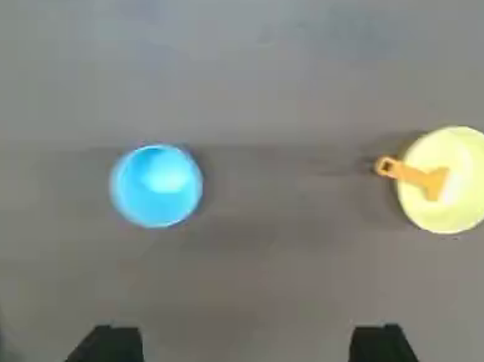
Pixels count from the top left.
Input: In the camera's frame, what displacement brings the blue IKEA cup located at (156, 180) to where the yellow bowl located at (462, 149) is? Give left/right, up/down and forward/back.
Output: 0.339 m right; 0.036 m up; 0.046 m forward.
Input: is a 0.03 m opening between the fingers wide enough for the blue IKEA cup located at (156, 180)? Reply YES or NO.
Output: NO.
